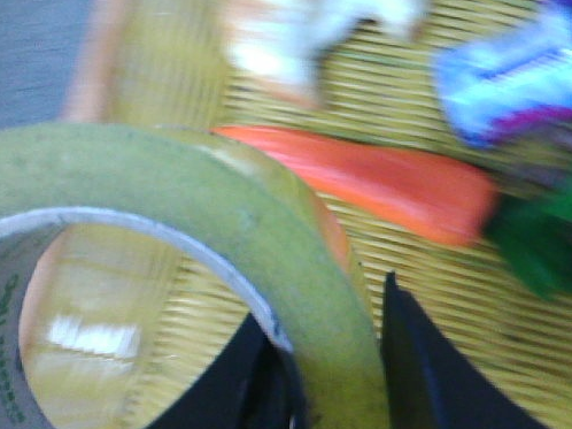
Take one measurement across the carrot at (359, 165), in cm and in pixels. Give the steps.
Actual size: about 11.4 cm
Edge pixels: (260, 126), (487, 217)
Size in pixels = sqrt((487 - 260)^2 + (217 - 126)^2) = 245 px
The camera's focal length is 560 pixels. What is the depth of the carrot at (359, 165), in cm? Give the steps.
Depth = focal length * actual size / size in pixels = 560 * 11.4 / 245 = 26.1 cm
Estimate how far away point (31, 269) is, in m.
0.138
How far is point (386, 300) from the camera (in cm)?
10.9
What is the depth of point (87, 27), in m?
0.320
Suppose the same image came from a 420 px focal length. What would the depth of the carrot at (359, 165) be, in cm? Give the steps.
Depth = focal length * actual size / size in pixels = 420 * 11.4 / 245 = 19.5 cm
